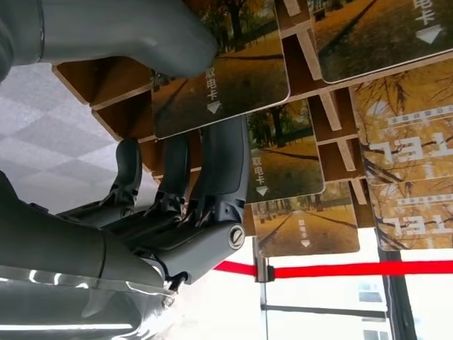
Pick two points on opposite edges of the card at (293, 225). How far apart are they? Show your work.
True span ≈ 5.3 cm
Endpoints: (256, 232), (354, 215)
Span in pixels = √((354 - 256)² + (232 - 215)²) = 99 px
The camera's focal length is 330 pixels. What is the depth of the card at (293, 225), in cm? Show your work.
Distance from the camera = focal length · true span / span in pixels = 330 · 5.3 / 99 = 17.7 cm
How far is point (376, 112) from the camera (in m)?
0.12
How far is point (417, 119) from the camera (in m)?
0.12
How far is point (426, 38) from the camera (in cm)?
8.1
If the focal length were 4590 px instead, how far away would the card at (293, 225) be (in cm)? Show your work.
Distance from the camera = focal length · true span / span in pixels = 4590 · 5.3 / 99 = 245.7 cm
